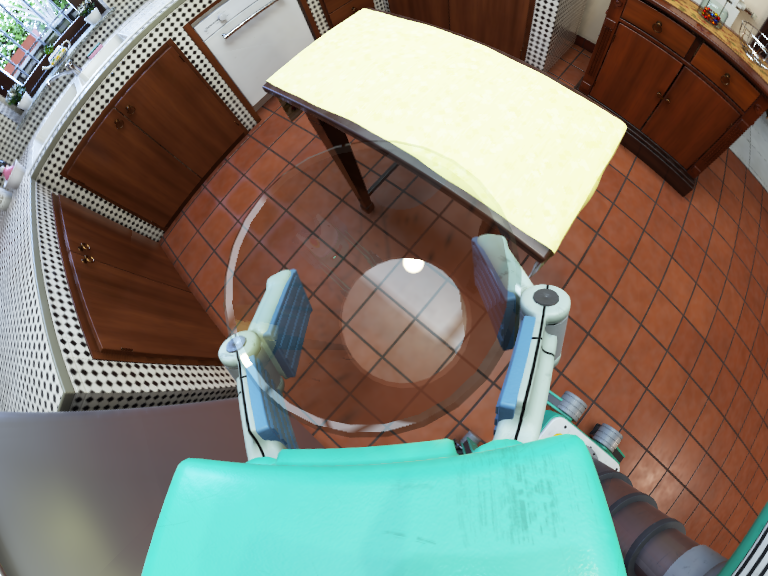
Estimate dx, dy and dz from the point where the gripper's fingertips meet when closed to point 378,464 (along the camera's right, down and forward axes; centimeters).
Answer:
(-0.3, 2.7, -8.4)

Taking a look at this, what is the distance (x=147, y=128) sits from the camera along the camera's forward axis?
1111 mm

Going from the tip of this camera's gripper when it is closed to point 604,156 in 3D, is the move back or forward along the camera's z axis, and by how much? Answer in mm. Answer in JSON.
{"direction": "forward", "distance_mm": 372}

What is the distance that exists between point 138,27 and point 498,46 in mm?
1819

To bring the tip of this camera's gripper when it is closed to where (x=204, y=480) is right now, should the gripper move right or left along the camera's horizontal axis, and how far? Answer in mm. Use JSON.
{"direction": "left", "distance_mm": 32}

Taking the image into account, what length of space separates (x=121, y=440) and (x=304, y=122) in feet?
5.50

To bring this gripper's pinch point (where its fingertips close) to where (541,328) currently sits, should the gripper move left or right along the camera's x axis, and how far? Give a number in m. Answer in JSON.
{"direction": "right", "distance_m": 0.039}

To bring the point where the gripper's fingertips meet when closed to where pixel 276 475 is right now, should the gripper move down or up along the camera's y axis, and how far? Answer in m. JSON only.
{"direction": "down", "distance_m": 0.030}

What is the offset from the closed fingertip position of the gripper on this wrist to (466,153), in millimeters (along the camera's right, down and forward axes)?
(150, -247, 422)

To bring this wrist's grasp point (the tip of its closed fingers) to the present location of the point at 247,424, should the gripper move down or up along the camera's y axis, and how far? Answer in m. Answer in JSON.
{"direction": "down", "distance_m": 0.034}

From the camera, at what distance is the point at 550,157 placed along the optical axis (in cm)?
52.0

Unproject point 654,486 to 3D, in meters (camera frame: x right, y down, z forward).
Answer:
(1.221, 0.896, 0.898)

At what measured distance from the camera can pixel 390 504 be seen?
3.6cm

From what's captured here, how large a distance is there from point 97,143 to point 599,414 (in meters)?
2.44

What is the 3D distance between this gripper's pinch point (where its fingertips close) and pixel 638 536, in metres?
0.57

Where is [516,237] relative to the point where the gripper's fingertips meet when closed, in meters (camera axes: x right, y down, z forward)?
(0.218, -0.083, 0.376)

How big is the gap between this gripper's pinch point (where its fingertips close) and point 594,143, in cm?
63.9

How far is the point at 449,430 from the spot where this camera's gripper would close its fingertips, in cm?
118.4

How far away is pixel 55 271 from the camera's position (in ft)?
2.08

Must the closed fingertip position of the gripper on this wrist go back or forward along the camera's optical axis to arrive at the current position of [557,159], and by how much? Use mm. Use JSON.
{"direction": "forward", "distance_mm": 389}
